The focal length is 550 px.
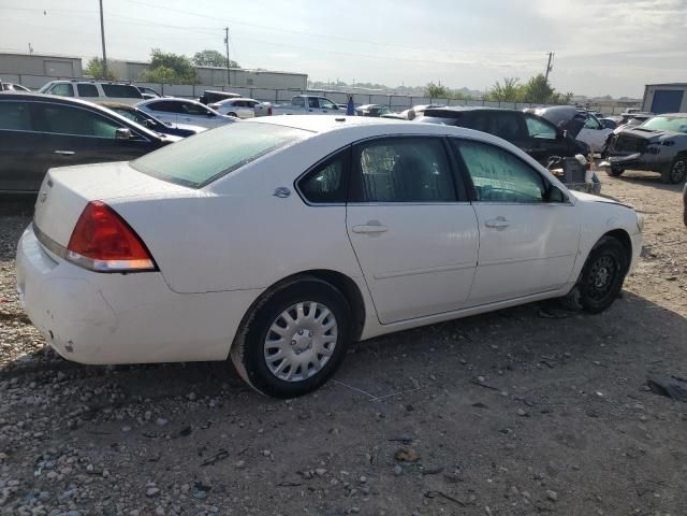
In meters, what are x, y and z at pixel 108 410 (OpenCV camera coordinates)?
(-1.29, 0.84, 3.02)

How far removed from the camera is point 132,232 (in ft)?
8.54

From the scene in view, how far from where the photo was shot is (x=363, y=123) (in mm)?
3559

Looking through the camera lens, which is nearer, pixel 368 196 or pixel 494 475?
pixel 494 475

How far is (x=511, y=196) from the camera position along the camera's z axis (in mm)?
4109

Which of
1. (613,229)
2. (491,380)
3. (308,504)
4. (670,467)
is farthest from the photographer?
(613,229)

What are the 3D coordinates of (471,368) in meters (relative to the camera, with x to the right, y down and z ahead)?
(0.90, 0.77, 3.85)

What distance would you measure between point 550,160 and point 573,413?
8.26m

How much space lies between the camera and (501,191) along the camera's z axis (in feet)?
13.3

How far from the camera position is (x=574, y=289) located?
15.8 ft

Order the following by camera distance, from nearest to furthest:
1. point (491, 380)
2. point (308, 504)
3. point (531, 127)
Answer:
point (308, 504), point (491, 380), point (531, 127)

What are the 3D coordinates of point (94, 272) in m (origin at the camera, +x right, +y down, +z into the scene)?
(-1.17, 0.07, 2.58)

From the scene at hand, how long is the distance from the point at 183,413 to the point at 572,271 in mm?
3288

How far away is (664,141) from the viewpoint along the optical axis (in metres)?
13.6

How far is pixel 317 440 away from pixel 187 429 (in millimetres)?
698

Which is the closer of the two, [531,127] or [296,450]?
[296,450]

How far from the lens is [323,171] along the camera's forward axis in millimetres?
3188

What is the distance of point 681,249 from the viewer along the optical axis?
24.1ft

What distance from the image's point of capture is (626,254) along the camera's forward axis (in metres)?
5.02

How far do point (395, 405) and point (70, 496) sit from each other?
1769mm

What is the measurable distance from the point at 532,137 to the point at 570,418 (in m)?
8.87

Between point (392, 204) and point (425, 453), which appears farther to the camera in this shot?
point (392, 204)

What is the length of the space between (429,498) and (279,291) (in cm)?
129
